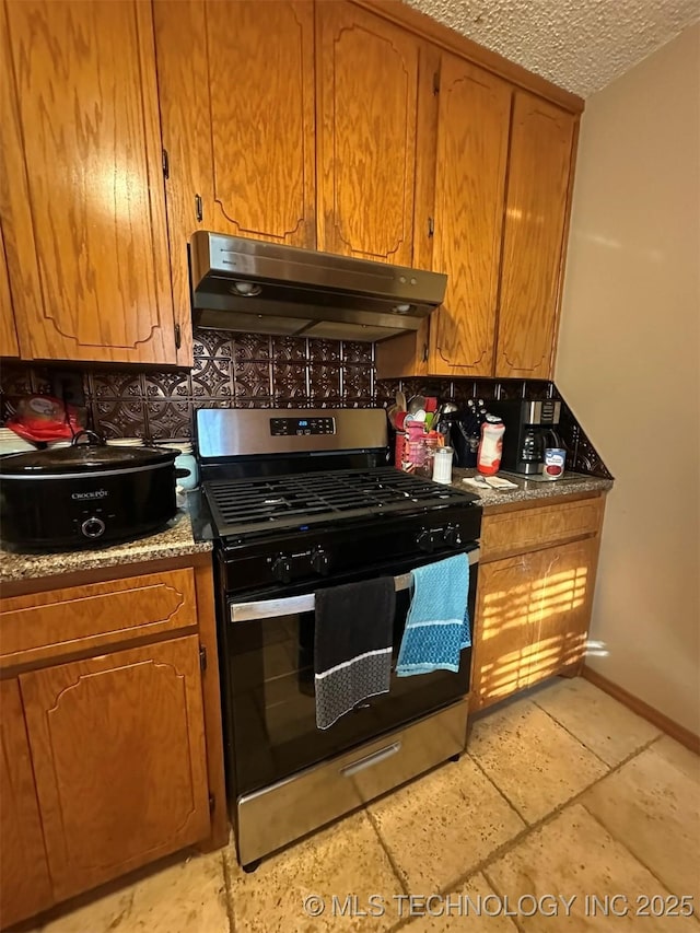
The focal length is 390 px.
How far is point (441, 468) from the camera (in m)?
1.450
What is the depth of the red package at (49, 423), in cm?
119.0
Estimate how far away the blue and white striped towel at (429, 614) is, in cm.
116.7
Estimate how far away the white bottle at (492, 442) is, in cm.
161.0
